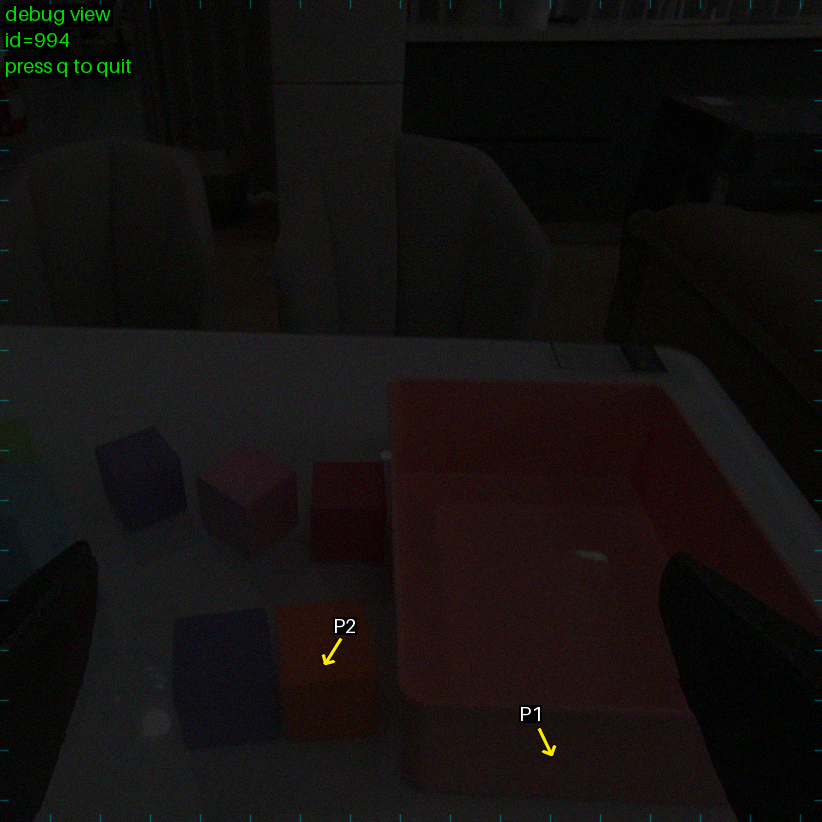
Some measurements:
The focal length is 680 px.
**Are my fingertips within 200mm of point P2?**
nope

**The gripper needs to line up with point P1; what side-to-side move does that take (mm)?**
Best guess: 117mm to the right.

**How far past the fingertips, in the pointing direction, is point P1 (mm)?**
153mm forward.

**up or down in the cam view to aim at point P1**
Nudge it down.

